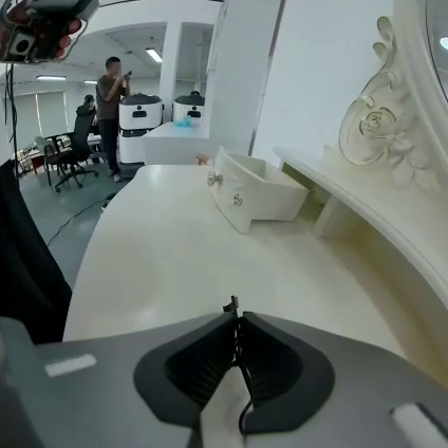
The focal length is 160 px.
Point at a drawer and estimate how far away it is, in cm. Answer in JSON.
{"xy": [258, 192], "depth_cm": 18.7}
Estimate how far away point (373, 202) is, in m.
0.17
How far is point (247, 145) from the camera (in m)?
0.89
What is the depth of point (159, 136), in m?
0.74
